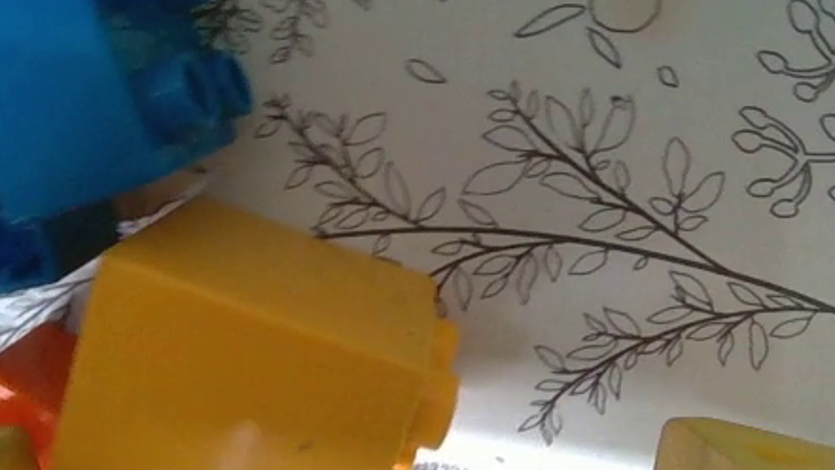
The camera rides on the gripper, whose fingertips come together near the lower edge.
Question: Tell me how far into the scene the yellow cube at column 247, row 414 sits, measured from the camera.
Answer: 8.2 cm.

Question: How far do the arm's fingertips sit from the blue brick at column 12, row 127?
Answer: 5.6 cm.

Question: In the end effector frame, what up/down move lines me up with the yellow cube at column 247, row 414?
Answer: Up: 1.3 cm.

Question: lateral offset of the yellow cube at column 247, row 414 from the gripper fingers?
Answer: Left: 1.1 cm.

